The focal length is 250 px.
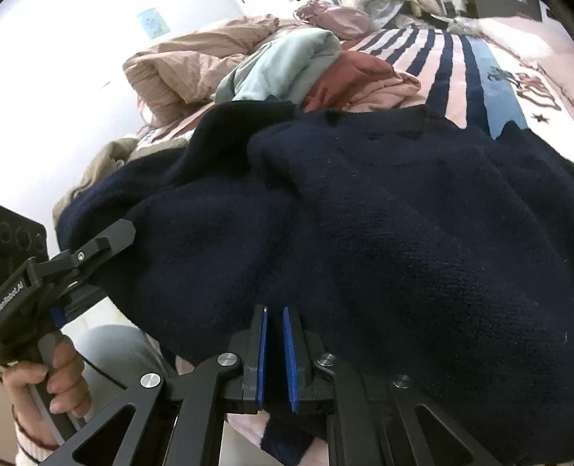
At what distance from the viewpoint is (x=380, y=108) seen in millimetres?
269

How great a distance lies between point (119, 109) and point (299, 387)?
100.96 inches

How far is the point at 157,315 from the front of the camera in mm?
128

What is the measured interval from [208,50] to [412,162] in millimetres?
778

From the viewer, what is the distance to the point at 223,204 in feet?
0.495

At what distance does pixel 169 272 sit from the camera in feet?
0.451

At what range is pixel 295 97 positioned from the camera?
264mm

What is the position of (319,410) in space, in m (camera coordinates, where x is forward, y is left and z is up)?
(0.060, -0.011, -0.053)

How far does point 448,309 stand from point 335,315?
0.173 ft

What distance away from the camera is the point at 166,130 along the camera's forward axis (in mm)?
638

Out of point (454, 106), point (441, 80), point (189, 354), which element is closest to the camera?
point (189, 354)

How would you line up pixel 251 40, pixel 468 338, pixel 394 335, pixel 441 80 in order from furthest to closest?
pixel 251 40, pixel 441 80, pixel 394 335, pixel 468 338

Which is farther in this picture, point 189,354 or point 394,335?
point 189,354

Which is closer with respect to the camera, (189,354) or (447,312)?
(447,312)

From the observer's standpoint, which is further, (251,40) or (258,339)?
(251,40)

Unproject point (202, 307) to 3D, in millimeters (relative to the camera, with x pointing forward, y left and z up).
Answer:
(122, 45, -40)

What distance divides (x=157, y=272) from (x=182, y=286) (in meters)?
0.022

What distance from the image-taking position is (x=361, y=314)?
0.346 feet

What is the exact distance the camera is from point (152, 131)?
2.485 feet

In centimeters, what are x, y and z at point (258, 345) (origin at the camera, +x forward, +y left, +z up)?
(8.2, 1.0, -4.1)

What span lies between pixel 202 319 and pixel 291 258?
0.058 m

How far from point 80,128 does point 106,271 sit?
2324mm

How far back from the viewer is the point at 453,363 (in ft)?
0.256
